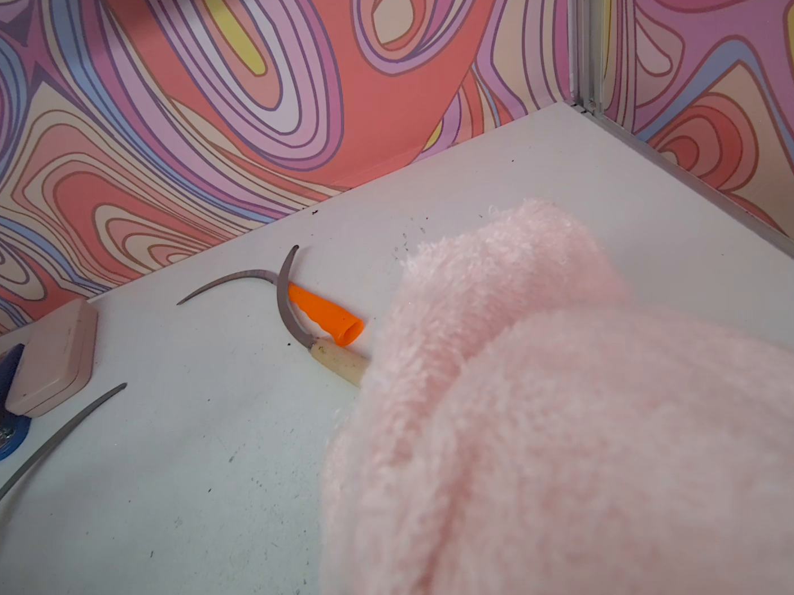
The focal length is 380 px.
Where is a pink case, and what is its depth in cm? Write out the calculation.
Location: (57, 357)
Endpoints: (36, 416), (82, 299)
Size in pixels = sqrt((82 - 36)^2 + (416 - 299)^2) = 126 px
True size ≈ 15.5 cm
Depth = focal length * true size / size in pixels = 380 * 15.5 / 126 = 46.7 cm
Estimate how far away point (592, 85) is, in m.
0.601
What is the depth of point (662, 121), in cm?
49.6
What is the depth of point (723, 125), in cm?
40.8
